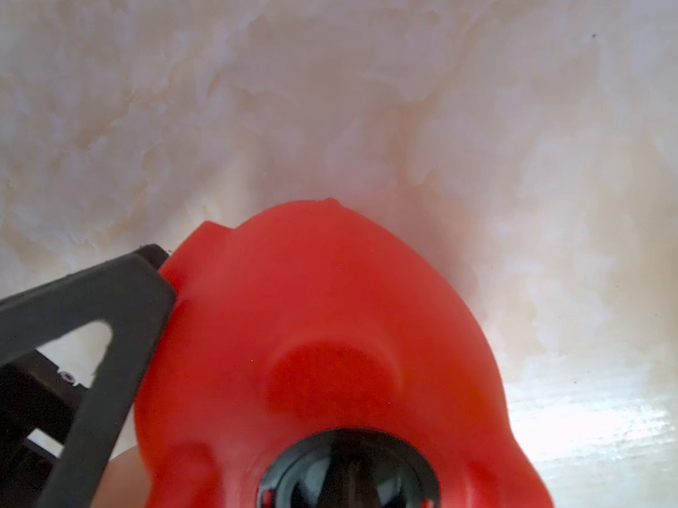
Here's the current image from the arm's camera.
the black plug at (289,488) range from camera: 7.8 centimetres
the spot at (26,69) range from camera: 22.9 centimetres
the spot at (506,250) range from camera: 15.1 centimetres
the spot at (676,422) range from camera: 13.9 centimetres
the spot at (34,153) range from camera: 24.0 centimetres
